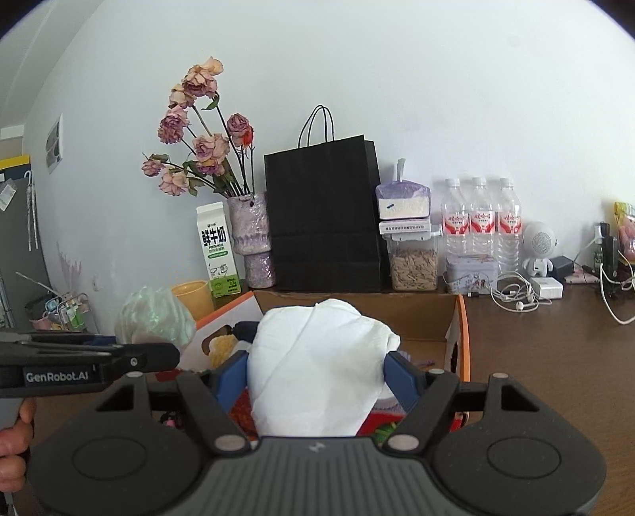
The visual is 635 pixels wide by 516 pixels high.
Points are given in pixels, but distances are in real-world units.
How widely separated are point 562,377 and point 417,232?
0.368 m

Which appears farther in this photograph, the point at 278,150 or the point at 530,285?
the point at 278,150

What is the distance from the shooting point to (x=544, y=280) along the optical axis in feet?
1.505

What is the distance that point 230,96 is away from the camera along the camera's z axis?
28.26 inches

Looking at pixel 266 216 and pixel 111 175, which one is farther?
pixel 111 175

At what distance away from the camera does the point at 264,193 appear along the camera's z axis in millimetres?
683

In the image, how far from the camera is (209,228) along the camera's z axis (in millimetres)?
681

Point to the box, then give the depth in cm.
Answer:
(460, 341), 26.0 cm

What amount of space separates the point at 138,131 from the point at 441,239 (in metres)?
1.146

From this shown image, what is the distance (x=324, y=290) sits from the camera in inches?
26.49

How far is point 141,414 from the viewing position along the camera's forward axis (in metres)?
0.062

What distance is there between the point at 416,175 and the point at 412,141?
8.2 cm

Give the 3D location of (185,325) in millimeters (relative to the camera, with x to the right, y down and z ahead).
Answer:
(-93, 28, 193)

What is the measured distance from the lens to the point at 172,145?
85.3 cm

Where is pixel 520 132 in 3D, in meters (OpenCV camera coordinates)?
(0.461, -0.349, 0.486)

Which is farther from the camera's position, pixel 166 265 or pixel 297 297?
pixel 166 265

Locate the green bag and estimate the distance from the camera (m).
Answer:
[155,318], 0.174 m

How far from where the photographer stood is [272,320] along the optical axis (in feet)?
0.487

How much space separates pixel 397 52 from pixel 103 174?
1.333m
